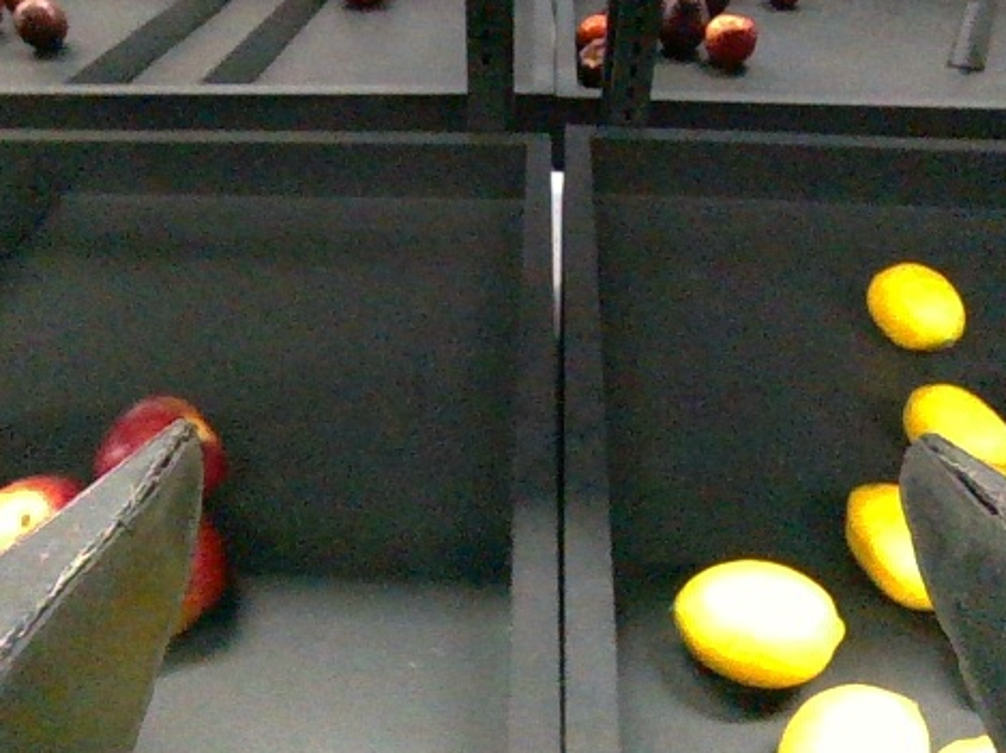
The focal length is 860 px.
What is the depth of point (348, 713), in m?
0.471
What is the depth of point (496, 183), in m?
0.951
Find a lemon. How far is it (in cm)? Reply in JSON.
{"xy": [753, 621], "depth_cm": 45.1}
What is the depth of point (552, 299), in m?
0.689
